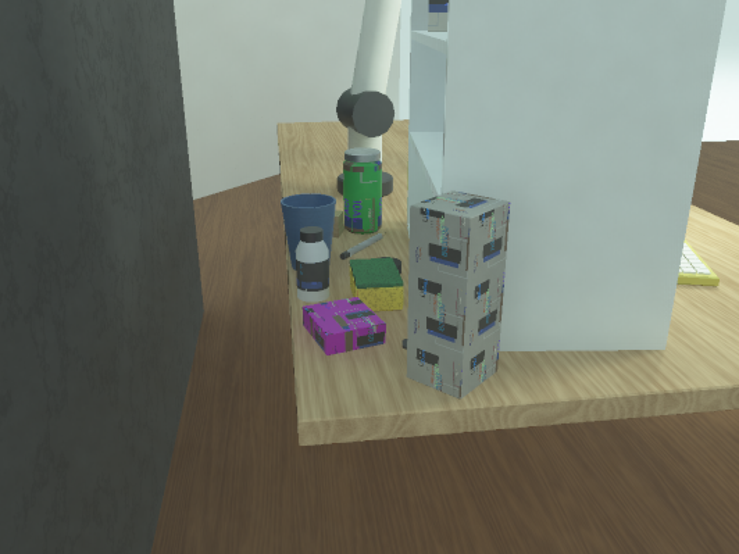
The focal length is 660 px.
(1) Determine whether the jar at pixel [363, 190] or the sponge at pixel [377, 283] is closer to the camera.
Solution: sponge
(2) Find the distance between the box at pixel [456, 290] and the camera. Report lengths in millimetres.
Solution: 617
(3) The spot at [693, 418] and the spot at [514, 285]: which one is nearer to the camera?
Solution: spot at [514, 285]
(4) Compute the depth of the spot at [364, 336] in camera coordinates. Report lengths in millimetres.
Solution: 747
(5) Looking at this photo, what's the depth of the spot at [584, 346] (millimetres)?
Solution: 746
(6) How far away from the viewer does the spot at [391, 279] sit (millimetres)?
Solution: 840
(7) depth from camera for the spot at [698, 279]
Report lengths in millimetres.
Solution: 918
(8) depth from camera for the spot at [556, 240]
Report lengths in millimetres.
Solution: 698
